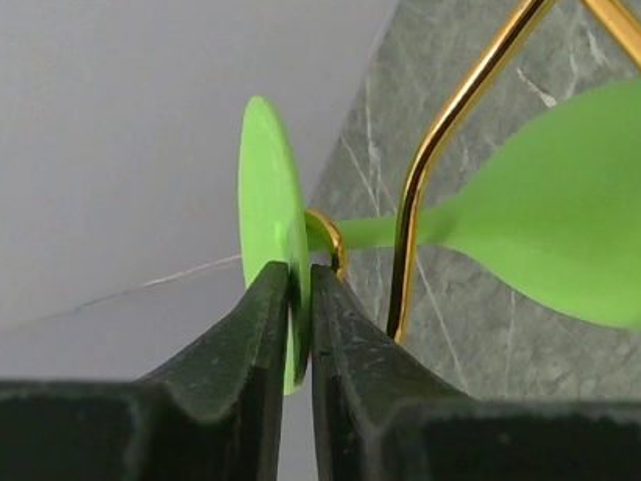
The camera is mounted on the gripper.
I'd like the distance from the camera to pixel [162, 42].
roughly 38.0 centimeters
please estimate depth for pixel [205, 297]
roughly 59.1 centimeters
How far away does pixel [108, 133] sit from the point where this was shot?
roughly 41.4 centimeters
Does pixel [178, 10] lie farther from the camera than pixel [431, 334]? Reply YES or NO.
NO
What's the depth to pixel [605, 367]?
roughly 39.1 centimeters
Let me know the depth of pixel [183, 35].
roughly 38.5 centimeters
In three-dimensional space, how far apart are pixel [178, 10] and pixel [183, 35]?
roughly 2.0 centimeters
